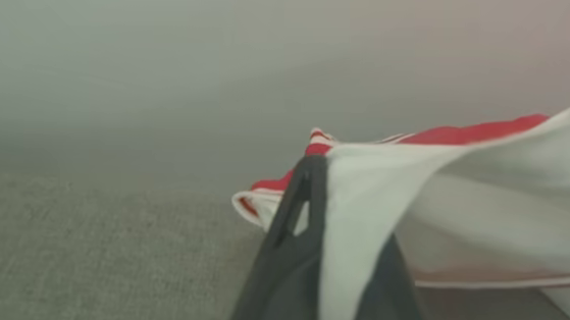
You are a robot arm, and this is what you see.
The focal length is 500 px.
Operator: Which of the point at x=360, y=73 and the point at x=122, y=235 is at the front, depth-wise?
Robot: point at x=122, y=235
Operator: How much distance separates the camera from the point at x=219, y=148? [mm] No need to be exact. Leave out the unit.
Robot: 426
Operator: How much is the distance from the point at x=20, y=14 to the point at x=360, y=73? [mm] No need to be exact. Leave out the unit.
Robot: 251
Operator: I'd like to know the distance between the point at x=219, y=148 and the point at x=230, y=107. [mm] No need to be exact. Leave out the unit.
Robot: 40
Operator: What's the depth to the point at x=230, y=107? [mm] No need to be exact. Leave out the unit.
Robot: 405
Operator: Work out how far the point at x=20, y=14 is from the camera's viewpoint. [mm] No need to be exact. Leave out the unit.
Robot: 380
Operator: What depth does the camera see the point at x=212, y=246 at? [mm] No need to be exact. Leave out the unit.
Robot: 240
